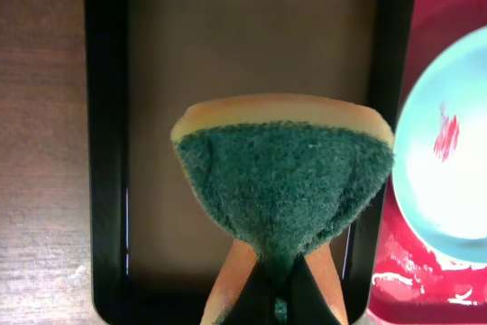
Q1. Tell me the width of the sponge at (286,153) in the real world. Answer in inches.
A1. 1.8 in

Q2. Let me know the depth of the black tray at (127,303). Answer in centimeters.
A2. 21.3 cm

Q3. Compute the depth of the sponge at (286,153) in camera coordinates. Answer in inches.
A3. 2.9 in

